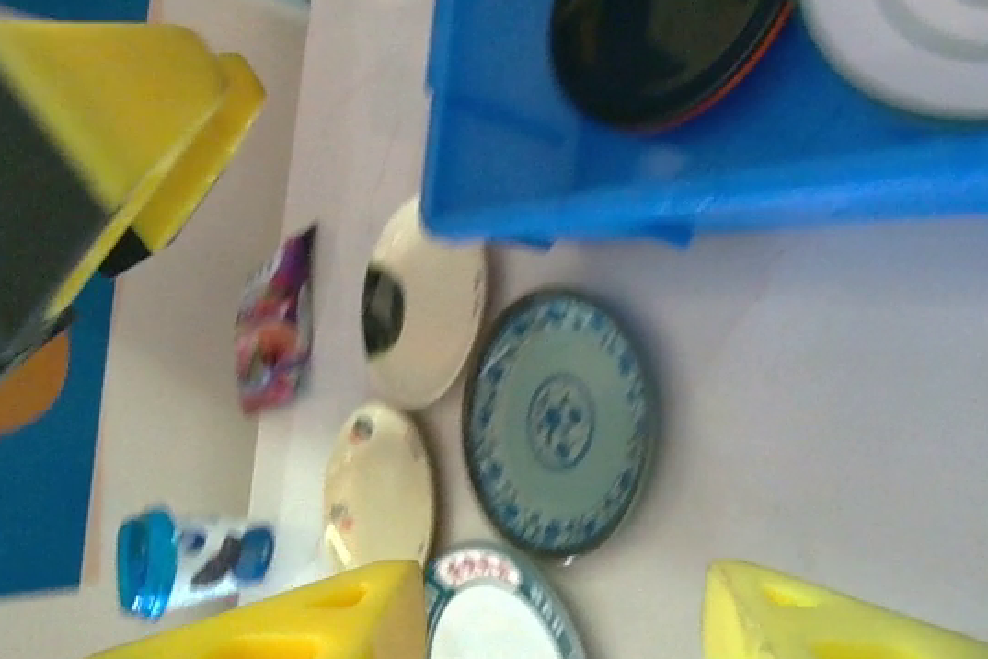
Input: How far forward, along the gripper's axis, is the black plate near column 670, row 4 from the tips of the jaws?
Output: approximately 32.5 centimeters
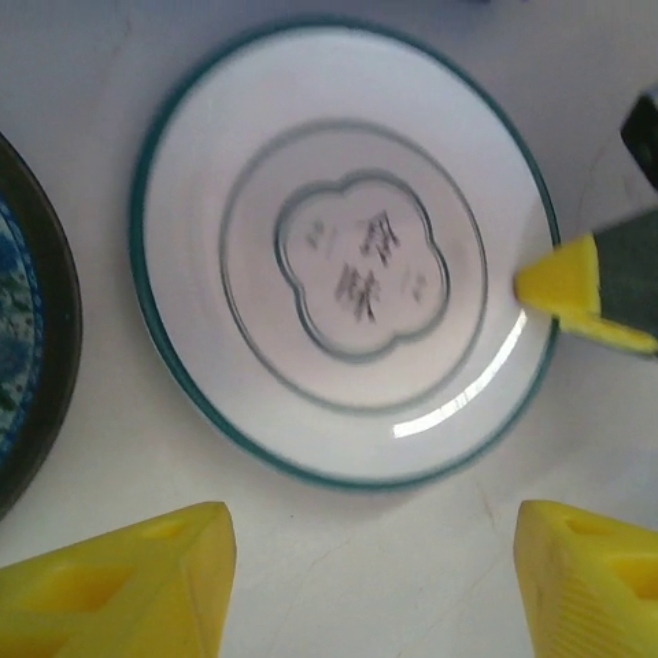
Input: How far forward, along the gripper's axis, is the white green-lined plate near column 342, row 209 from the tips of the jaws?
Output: approximately 15.6 centimeters
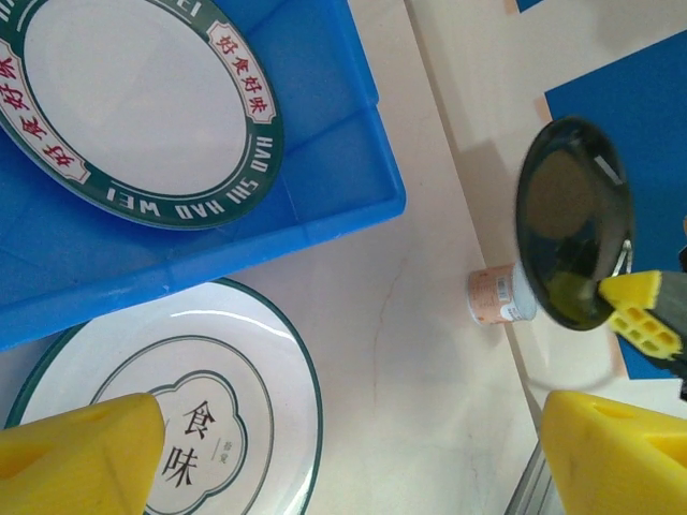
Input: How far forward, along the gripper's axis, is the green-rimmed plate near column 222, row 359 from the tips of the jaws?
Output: approximately 13.9 centimeters
